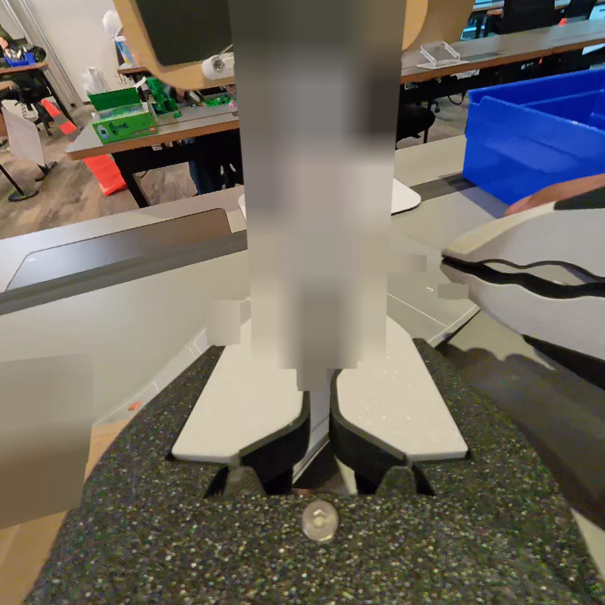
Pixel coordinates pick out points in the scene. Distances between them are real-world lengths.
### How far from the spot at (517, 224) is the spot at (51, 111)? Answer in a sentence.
It comes to 137.7 in.

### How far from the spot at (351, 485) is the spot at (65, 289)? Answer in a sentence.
It comes to 14.1 in.

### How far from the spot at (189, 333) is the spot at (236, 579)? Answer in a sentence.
It comes to 9.9 in.

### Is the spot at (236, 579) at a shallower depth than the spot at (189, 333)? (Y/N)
Y

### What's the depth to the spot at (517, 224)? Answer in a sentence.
The camera is 5.0 in from the spot at (517, 224).

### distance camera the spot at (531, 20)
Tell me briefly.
Looks like 88.1 in.

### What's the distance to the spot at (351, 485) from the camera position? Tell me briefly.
Close to 6.7 in.

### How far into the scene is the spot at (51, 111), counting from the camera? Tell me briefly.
101.6 in.

